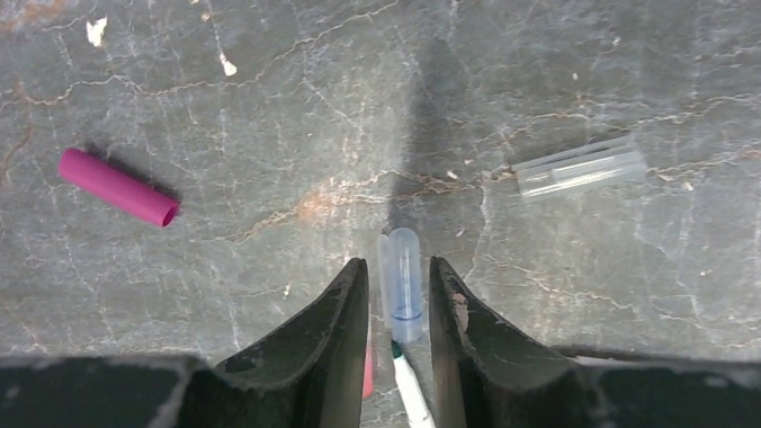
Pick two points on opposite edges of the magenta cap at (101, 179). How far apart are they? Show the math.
Actual size ≈ 4.4 cm
Opposite edges: (61, 159), (174, 218)
Size in pixels = √((174 − 61)² + (218 − 159)²) = 127 px
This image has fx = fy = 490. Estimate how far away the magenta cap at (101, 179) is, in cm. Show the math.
Distance = focal length × actual size / size in pixels = 490 × 4.4 / 127 = 17.0 cm
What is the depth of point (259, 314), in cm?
19.7
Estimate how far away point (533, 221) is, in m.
0.173
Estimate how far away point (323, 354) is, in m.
0.079
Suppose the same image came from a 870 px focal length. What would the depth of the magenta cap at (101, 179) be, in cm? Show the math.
Distance = focal length × actual size / size in pixels = 870 × 4.4 / 127 = 30.1 cm
